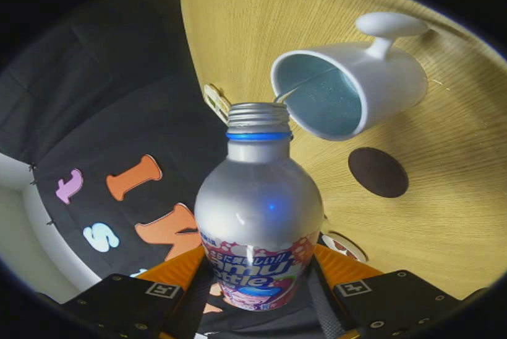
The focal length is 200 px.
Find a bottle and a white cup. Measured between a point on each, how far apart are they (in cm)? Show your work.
Bottle: at (259, 212), depth ≈ 7.9 cm
White cup: at (361, 82), depth ≈ 6.2 cm
Gap across the image ≈ 7.0 cm
Depth gap = 7.9 − 6.2 = 1.7 cm
Straight-line distance = √(gap across the image² + depth gap²) = √(7.0² + 1.7²) = 7.2 cm
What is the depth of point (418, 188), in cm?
13.0
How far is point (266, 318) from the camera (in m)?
0.65
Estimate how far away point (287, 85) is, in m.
0.11
